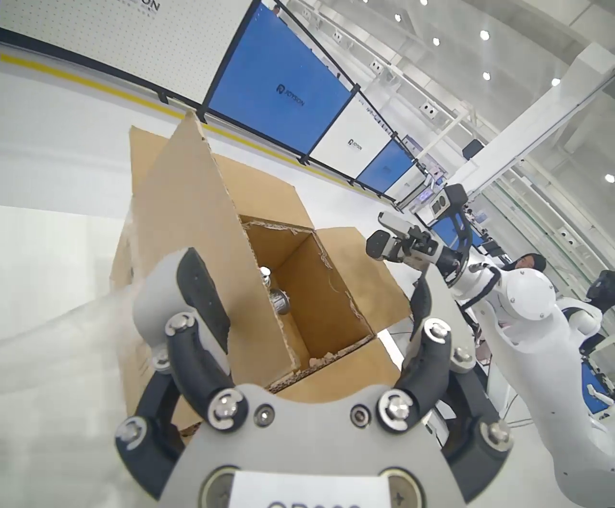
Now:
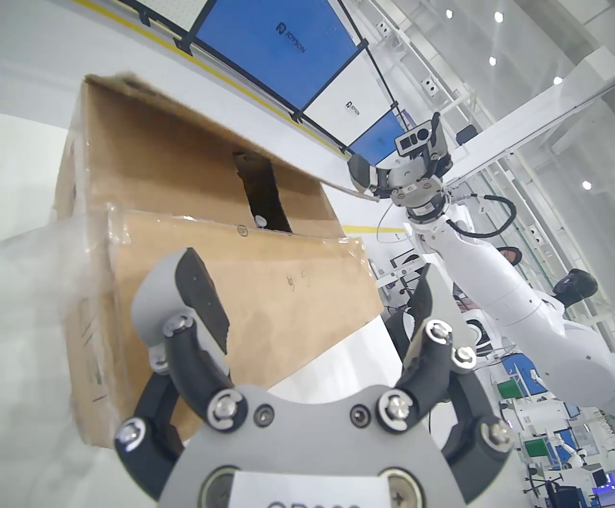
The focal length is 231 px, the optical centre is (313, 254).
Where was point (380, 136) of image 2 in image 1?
[385, 164]
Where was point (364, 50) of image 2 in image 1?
[357, 93]
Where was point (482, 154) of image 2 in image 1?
[492, 165]
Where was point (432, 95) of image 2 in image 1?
[432, 117]
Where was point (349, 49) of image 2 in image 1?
[344, 95]
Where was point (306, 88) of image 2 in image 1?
[309, 134]
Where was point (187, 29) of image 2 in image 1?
[200, 101]
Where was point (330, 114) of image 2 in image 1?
[334, 153]
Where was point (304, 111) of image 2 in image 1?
[310, 154]
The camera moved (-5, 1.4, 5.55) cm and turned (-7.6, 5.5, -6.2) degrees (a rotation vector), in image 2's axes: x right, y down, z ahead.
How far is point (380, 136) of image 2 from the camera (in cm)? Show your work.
In image 1: (385, 164)
Lens distortion: small
Corrected for the turn = (385, 164) rotated by (7.6, -5.5, 6.2) degrees = (376, 137)
Parallax in x = 376 - 380 = -4 px, too small to triangulate
Depth by eye: about 421.5 cm
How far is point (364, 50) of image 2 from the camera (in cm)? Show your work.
In image 1: (357, 93)
Lens distortion: too large to triangulate
Depth by eye: about 245.9 cm
